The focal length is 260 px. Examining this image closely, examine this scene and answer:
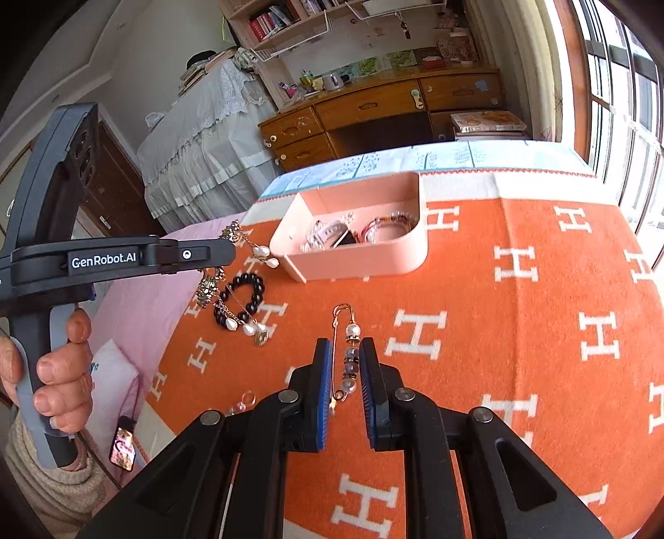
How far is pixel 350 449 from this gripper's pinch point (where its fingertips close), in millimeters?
100

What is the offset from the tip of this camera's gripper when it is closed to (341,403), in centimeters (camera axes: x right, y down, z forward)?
(-0.2, 6.2, 6.7)

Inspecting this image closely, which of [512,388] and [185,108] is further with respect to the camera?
[185,108]

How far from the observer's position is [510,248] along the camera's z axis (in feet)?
0.72

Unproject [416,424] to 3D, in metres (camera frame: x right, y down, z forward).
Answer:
(0.021, 0.040, 0.064)

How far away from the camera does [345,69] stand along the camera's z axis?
3.794 ft

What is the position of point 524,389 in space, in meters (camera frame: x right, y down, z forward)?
(0.136, 0.078, 0.143)

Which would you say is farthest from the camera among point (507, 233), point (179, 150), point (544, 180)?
point (179, 150)

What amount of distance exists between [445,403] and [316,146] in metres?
1.29

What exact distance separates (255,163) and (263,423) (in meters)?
1.50

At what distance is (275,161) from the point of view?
4.240ft

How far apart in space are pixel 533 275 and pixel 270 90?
1.62 meters

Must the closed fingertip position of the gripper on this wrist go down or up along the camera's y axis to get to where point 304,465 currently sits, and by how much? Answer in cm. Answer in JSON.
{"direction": "down", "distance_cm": 11.3}

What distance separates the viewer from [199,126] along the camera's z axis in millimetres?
1176

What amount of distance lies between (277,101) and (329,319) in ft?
5.07

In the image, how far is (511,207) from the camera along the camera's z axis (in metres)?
0.25

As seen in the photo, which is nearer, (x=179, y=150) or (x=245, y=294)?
(x=245, y=294)

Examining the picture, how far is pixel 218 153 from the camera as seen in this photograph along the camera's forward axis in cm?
121.3

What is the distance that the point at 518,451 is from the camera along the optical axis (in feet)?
0.15

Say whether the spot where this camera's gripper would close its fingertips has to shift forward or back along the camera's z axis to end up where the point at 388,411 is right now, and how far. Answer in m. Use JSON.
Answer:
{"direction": "back", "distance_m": 0.056}

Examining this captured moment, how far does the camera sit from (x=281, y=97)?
121.2 cm

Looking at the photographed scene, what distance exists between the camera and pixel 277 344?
0.856 ft

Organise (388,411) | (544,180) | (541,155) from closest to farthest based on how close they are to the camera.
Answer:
1. (388,411)
2. (544,180)
3. (541,155)

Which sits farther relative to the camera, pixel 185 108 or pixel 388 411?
pixel 185 108

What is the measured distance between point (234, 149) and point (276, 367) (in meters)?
1.36

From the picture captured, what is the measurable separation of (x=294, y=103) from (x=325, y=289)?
53.23 inches

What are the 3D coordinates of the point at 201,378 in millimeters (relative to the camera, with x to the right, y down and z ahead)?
(-179, 118, 272)
